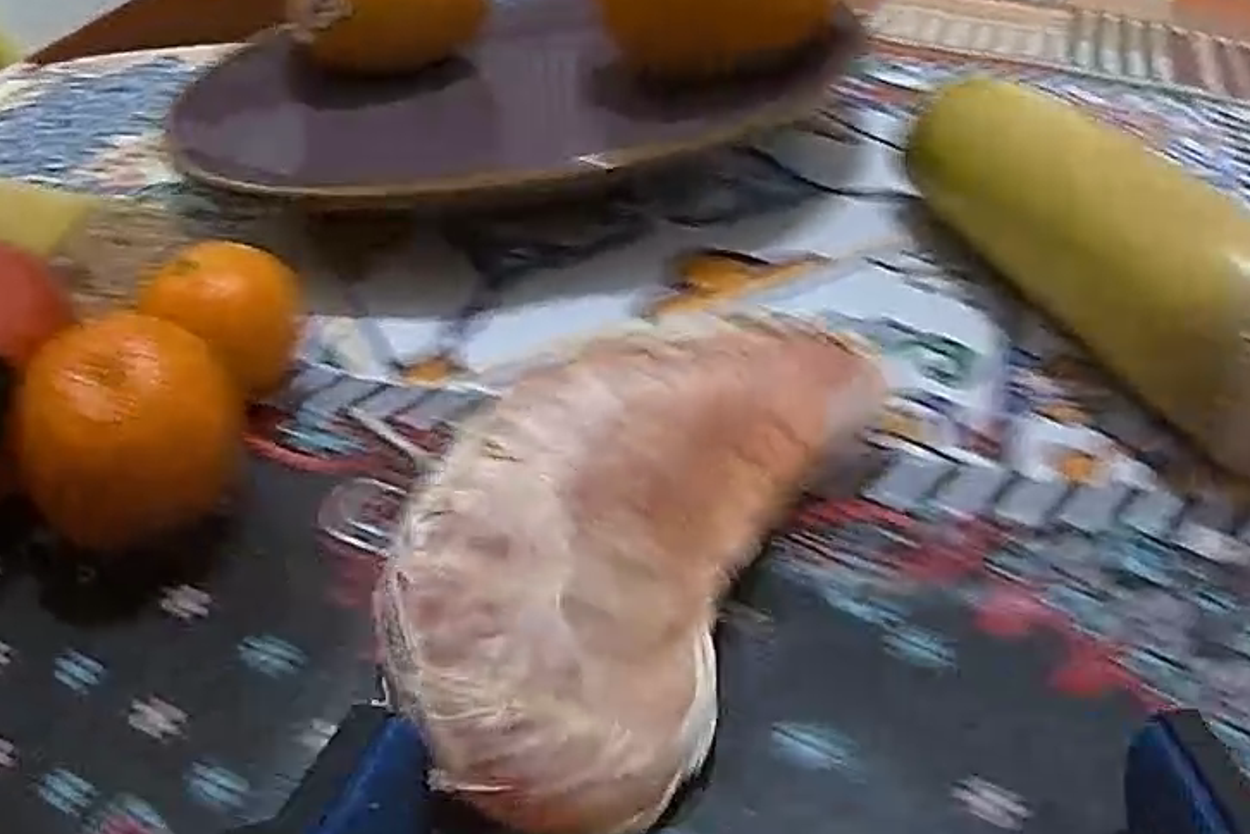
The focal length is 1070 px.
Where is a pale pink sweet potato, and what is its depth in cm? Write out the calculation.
Pixel: (594, 555)
Edges: (435, 461), (720, 606)
Size in pixels = √((720 - 435)² + (606 - 461)²) = 320 px
True size ≈ 4.2 cm
Distance from the camera = focal length · true size / size in pixels = 1070 · 4.2 / 320 = 14.0 cm
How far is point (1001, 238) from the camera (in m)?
0.204
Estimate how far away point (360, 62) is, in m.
0.284
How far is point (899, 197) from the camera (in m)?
0.249
